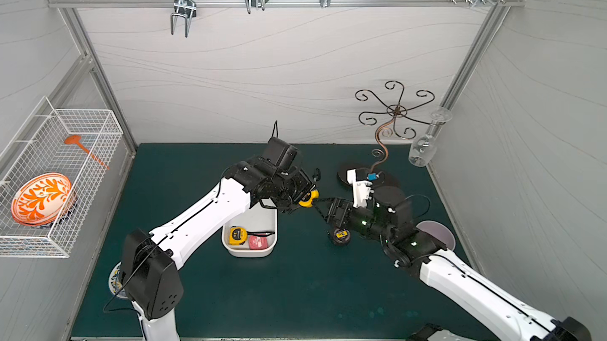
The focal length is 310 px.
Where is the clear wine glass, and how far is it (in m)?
(420, 150), 0.902 m
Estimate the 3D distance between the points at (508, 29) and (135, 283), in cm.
112.5
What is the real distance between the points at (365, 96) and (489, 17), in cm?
40.9
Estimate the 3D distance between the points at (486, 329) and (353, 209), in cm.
30.6
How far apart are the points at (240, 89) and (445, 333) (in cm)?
91.0
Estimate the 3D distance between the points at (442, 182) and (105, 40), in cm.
125.9
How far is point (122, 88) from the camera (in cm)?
105.6
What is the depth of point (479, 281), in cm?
49.7
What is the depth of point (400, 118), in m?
0.881
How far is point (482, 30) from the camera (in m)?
0.912
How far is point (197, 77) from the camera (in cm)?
103.9
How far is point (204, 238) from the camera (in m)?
0.521
